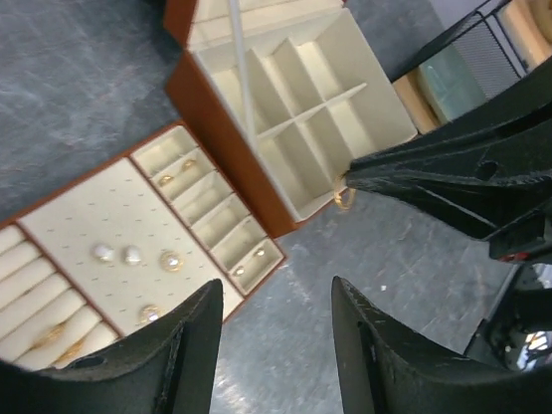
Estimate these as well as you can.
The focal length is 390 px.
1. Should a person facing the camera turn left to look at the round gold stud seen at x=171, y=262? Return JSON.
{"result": "no"}
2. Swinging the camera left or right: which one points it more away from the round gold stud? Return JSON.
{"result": "right"}
